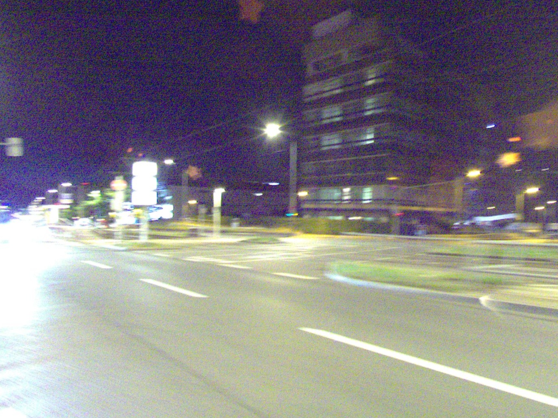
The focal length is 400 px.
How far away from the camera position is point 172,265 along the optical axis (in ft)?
43.7

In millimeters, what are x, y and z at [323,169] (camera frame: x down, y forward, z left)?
(-5597, 59330, -6607)

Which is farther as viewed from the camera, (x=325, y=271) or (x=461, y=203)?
(x=461, y=203)

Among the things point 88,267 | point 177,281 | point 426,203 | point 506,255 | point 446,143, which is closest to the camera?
point 177,281

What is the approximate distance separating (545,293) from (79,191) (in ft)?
232

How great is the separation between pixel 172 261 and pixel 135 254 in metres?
4.49

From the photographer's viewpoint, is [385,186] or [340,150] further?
[340,150]

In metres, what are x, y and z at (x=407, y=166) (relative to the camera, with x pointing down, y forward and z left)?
(-5.54, 53.34, -17.22)

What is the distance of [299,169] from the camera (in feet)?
206

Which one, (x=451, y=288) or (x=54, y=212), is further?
(x=54, y=212)

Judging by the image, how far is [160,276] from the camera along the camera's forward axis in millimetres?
10673

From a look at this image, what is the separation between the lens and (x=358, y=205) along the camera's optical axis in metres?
53.9

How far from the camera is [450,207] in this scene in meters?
61.5

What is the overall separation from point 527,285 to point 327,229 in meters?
42.9

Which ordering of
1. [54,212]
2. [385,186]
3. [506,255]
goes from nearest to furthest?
[506,255], [54,212], [385,186]

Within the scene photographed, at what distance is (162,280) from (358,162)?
46663 mm

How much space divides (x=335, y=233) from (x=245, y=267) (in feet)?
125

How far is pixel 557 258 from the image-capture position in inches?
532

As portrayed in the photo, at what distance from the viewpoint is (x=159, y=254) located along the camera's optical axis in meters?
18.7

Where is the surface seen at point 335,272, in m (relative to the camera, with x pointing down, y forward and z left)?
(1.54, 10.02, -1.41)

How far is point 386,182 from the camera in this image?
5065cm

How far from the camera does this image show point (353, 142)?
53.9 meters

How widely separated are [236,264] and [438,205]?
50111 mm
